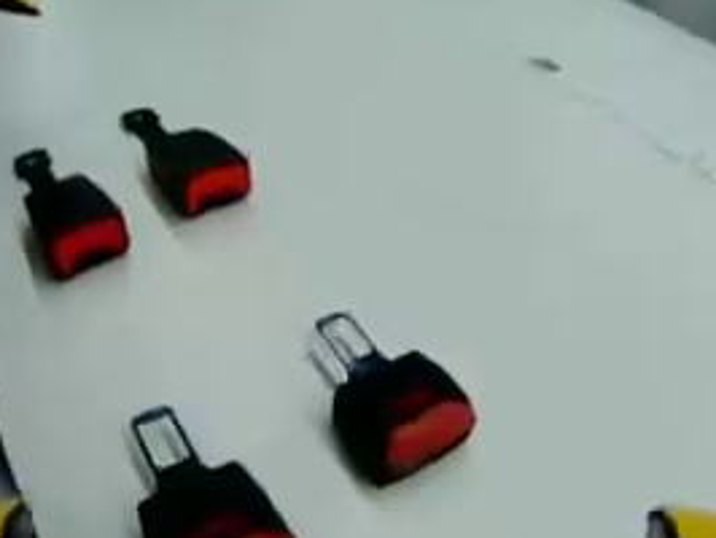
Query: Is the surface at (553, 119) at a shallower depth than the surface at (117, 364)? True or false?
Result: False.
Query: Tell me the distance between the surface at (553, 119) and the surface at (117, 364).
Result: 0.433 m.
Query: Estimate the distance from the camera to the surface at (275, 178).
Result: 0.382 m.
Query: What's the camera's distance to the surface at (461, 84)?
Result: 0.533 m.
